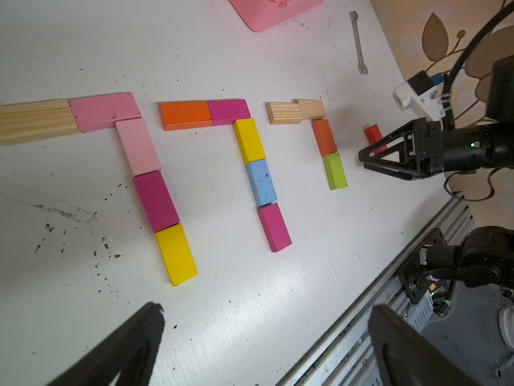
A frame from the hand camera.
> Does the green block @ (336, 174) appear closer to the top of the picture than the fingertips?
Yes.
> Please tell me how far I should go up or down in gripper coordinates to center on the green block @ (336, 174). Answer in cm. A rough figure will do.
You'd move 6cm down.
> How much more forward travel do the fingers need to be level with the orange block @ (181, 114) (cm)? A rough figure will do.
Approx. 22cm.
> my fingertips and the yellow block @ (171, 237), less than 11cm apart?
No.
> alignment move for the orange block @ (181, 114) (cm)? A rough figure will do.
11cm to the left and 5cm up, roughly.
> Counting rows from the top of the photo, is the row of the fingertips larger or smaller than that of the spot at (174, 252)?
The row number is larger for the fingertips.
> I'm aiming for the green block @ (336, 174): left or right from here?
Right for the green block @ (336, 174).
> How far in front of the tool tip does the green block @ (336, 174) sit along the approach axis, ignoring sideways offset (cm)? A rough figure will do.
The green block @ (336, 174): 29cm.
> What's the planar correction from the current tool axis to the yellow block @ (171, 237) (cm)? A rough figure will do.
It's 11cm to the left and 6cm down.
